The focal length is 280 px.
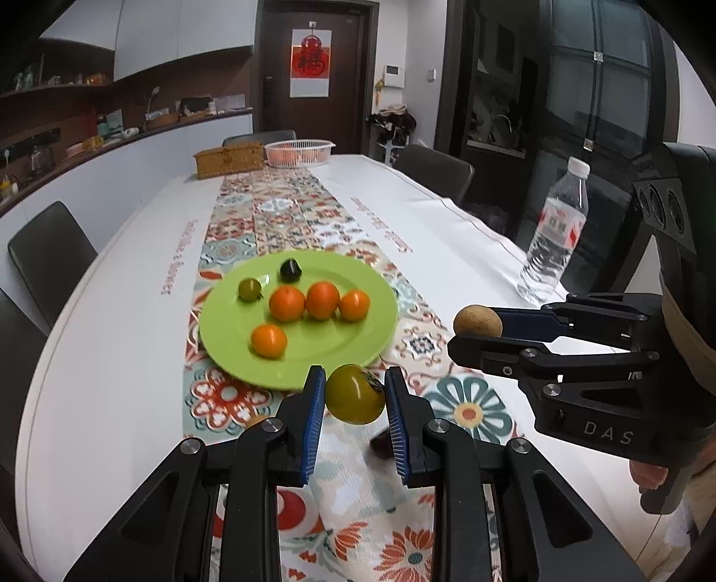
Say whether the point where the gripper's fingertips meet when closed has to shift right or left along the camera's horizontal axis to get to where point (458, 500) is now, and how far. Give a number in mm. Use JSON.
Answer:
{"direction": "right", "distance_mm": 25}

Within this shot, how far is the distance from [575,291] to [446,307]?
1215 mm

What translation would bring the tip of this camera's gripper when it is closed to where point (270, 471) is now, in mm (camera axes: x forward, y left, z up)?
(-64, 24, -13)

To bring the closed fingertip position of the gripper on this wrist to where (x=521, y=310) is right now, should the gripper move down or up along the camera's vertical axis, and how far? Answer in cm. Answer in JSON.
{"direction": "up", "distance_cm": 3.1}

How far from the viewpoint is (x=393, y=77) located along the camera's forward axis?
5.610ft

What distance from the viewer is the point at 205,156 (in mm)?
764

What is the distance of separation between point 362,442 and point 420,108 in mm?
2263

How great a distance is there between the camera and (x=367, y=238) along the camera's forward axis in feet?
1.521

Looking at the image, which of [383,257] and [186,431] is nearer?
[186,431]

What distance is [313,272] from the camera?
0.357 meters

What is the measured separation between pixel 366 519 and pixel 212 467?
5.76 inches

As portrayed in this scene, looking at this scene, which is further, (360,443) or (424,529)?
(360,443)

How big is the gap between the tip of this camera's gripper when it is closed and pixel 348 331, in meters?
0.155

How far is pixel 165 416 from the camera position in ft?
0.636

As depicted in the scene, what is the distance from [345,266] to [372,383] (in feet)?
0.837

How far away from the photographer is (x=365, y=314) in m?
0.298

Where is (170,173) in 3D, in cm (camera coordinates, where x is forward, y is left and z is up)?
(141.4, 125.9, 89.6)

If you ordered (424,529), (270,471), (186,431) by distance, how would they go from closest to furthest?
(270,471)
(424,529)
(186,431)

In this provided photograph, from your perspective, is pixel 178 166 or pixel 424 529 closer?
pixel 424 529

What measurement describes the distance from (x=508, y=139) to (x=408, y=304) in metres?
3.101

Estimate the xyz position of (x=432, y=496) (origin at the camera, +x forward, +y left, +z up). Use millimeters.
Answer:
(165, -59, -145)

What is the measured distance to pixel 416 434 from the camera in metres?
0.079

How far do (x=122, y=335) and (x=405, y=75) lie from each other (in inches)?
100.65

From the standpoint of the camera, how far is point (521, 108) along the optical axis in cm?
205.0

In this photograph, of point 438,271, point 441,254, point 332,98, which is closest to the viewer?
point 438,271

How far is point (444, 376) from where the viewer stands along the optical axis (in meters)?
0.253

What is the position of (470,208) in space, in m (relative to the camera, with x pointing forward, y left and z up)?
(2.025, -0.953, 0.782)
